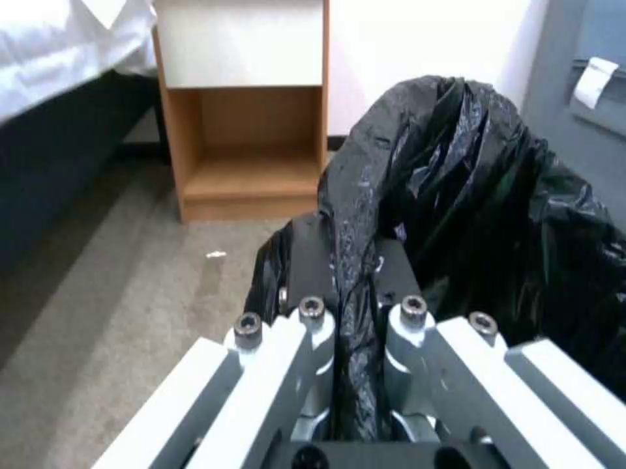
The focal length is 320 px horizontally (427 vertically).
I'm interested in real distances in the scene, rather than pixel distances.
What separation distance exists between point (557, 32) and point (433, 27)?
397mm

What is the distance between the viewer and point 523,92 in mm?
1190

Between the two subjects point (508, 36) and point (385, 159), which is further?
point (508, 36)

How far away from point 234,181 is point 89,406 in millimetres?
521

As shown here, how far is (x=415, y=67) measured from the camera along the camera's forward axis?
1125mm

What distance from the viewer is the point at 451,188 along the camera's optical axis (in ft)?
0.529

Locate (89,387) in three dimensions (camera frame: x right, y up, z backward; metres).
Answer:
(-0.371, -0.194, -0.529)

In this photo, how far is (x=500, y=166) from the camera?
165 mm

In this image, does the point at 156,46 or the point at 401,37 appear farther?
the point at 401,37

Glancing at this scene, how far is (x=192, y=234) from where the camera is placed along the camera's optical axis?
83.8cm

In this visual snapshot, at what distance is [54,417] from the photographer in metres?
0.494

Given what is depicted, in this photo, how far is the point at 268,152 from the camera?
3.400ft

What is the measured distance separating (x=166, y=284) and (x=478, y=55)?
1.156m

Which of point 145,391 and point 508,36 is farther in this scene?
point 508,36

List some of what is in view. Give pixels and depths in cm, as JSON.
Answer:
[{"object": "black bag", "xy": [470, 215], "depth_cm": 17.3}]

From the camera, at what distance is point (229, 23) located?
0.686m

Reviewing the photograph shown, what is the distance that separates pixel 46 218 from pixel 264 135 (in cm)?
70.0

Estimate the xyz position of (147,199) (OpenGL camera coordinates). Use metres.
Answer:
(-0.492, 0.077, -0.953)
